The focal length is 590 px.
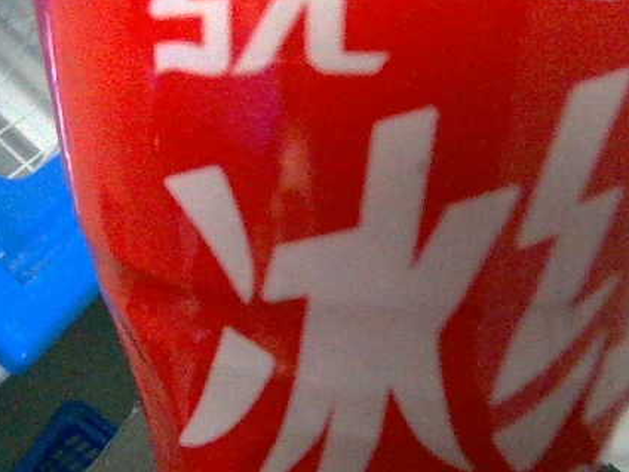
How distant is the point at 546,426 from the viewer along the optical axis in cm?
6.7

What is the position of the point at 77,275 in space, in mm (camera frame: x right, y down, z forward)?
(-109, 18, 267)

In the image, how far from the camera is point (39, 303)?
0.254 meters

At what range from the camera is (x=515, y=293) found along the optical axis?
6.2 cm

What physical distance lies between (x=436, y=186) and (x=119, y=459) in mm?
48

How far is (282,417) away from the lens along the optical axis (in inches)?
2.43

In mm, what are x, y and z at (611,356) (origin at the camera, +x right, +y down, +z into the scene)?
(34, 14, 71)

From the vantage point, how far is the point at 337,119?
0.055 meters

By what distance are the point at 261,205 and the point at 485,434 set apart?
0.110ft

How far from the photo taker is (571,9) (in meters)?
0.056

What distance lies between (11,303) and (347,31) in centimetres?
24.1

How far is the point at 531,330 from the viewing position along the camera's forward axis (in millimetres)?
64

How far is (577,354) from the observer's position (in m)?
0.067

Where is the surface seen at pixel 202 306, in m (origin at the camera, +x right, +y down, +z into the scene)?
(-0.012, 0.007, 0.062)

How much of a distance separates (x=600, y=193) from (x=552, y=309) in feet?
0.043

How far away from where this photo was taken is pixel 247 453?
0.063m

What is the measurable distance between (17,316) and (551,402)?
0.237m
